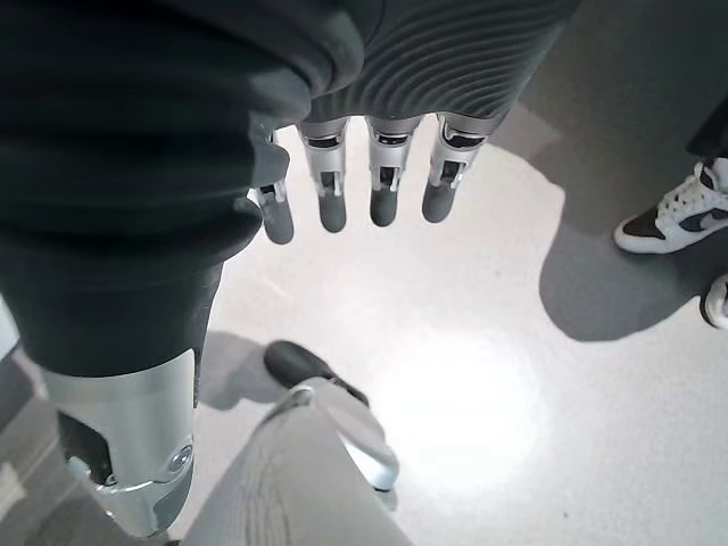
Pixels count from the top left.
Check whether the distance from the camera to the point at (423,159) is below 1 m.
Yes.

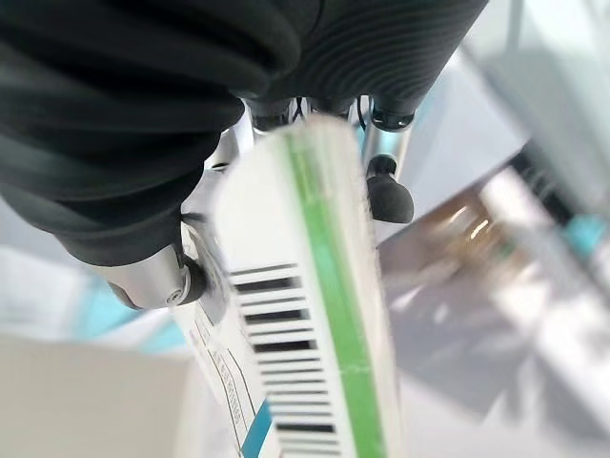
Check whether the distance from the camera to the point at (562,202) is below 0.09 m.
No.

